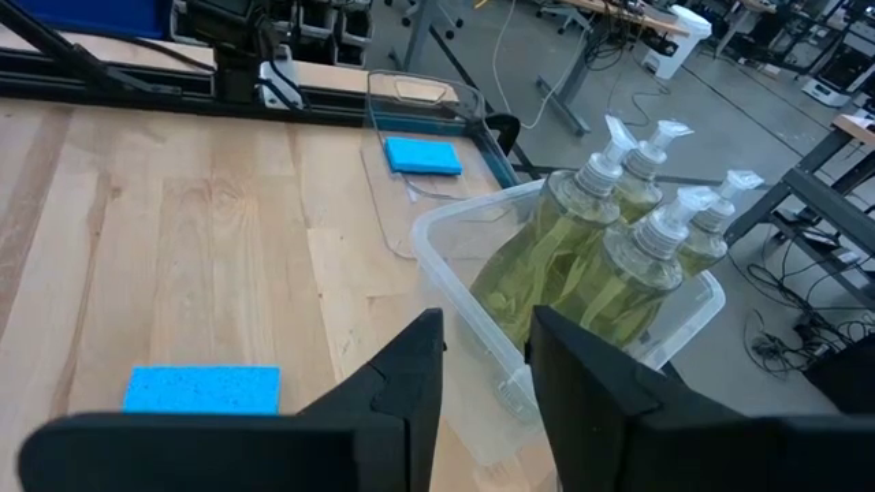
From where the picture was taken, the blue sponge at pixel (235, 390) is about 33.8 centimeters away.
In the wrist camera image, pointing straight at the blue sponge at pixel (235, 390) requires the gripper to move down.
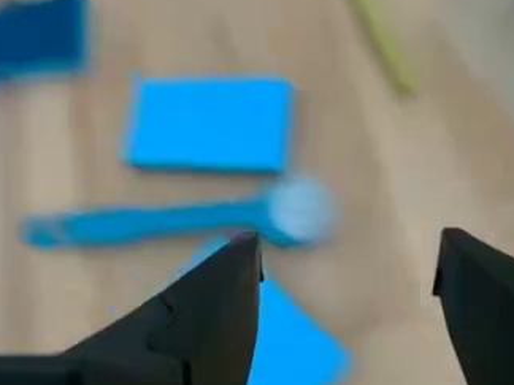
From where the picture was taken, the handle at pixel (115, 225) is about 31.5 centimeters away.
